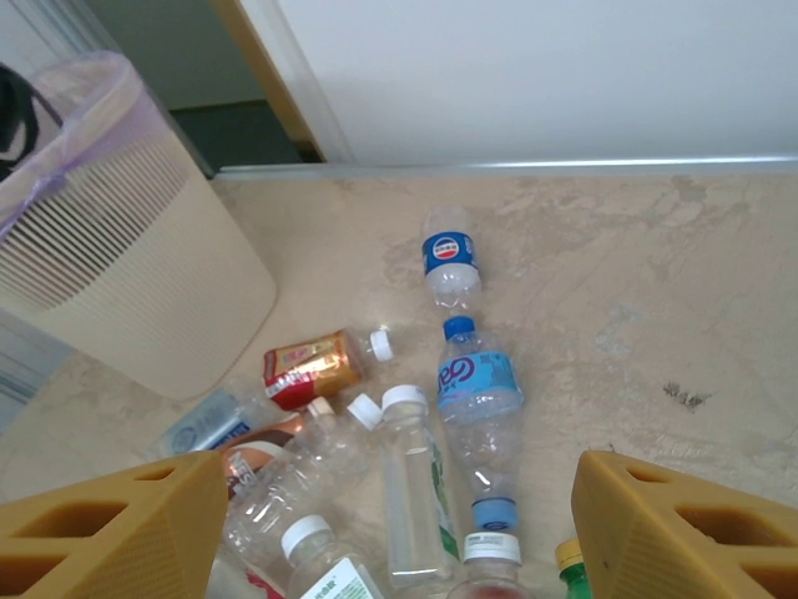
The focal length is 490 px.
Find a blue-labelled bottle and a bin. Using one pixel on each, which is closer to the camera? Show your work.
Blue-labelled bottle: pixel (479, 387), depth ≈ 40.7 cm
Bin: pixel (136, 300), depth ≈ 47.3 cm
Depths: 40.7 < 47.3
Answer: blue-labelled bottle
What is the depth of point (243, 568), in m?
0.395
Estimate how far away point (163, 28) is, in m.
2.514
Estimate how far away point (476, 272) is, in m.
0.505
